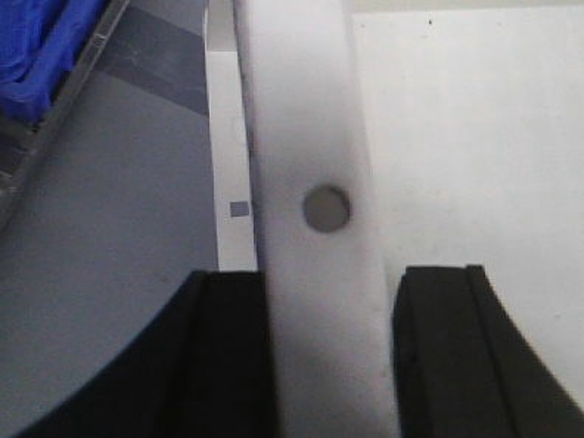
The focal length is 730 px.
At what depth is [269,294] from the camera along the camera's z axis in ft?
0.286

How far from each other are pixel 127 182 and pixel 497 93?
874 mm

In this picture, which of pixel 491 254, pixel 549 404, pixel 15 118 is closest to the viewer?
pixel 549 404

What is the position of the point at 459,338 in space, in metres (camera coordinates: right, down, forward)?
(0.020, 0.014, 0.090)

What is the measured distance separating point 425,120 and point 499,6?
0.066m

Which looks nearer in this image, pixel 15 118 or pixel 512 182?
pixel 512 182

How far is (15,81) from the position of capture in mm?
862

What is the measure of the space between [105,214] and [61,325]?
0.166 metres

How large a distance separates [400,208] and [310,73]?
0.237 metres

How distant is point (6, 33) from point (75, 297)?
1.445 feet

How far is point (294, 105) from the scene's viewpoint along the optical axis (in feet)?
0.289

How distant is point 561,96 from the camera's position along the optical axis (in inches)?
12.91

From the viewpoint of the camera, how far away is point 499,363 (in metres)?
0.086

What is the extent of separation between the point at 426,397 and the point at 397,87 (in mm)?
262

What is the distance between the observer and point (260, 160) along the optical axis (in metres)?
0.087

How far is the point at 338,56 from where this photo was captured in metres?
0.090

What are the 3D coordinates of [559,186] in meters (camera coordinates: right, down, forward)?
(0.120, -0.014, 0.322)

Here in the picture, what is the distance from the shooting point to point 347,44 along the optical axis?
90mm

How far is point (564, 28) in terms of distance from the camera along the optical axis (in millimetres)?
334

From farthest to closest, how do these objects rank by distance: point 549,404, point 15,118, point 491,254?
1. point 15,118
2. point 491,254
3. point 549,404

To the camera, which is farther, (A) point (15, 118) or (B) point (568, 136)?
(A) point (15, 118)

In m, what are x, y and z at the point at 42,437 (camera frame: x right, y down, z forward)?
(-0.024, 0.021, 0.076)

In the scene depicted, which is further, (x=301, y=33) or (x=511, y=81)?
(x=511, y=81)
